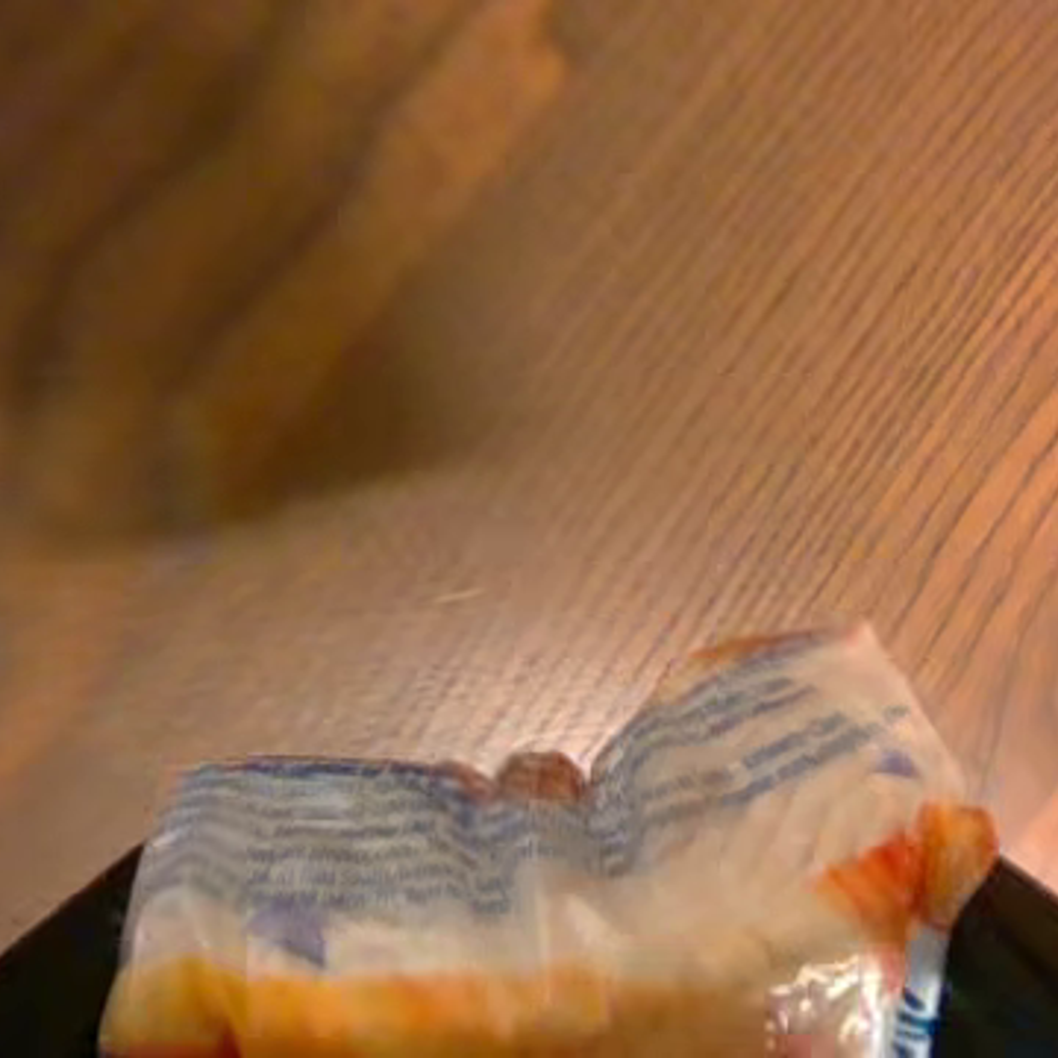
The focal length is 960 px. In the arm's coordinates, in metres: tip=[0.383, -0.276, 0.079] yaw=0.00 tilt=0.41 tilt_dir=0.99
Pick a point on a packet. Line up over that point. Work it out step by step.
Packet: at (689, 900)
Spot straight below the gripper: (414, 670)
Offset right in the picture ≈ 0.004 m
Offset up in the picture ≈ 0.014 m (measured in the arm's xy plane; from this camera angle, the point appears below the landing spot)
Picture right, in the arm's axes = (cos(yaw), sin(yaw)) = (cos(0.00), sin(0.00)) = (1.000, 0.000)
Picture up, in the arm's axes = (-sin(yaw), cos(yaw)) = (0.000, 1.000)
Move = offset right × picture right + offset up × picture up = 0.004 × (1.000, 0.000) + 0.014 × (0.000, 1.000) = (0.004, 0.014) m
Target = tip + move = (0.383, -0.276) + (0.004, 0.014) = (0.387, -0.262) m
Length of the move = √(0.004² + 0.014²) = 0.015 m
Lined up to begin with (within 0.02 m)? 0.015 < 0.02, so yes
